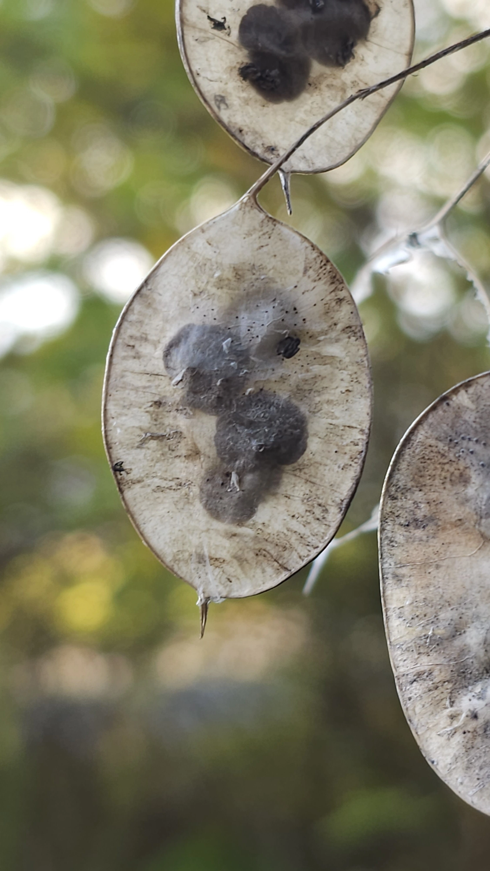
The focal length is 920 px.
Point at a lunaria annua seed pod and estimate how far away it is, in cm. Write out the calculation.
Location: (250, 409)
Edges: (229, 594), (250, 197)
Apparent span = √((250 - 229)² + (594 - 197)²) = 398 px
Real span ≈ 3.8 cm
Depth = focal length · real span / apparent span = 920 · 3.8 / 398 = 8.8 cm
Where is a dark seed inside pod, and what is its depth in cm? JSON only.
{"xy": [261, 432], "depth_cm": 8.8}
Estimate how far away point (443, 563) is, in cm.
8.3
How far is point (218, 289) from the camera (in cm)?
8.7
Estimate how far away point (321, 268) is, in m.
0.09
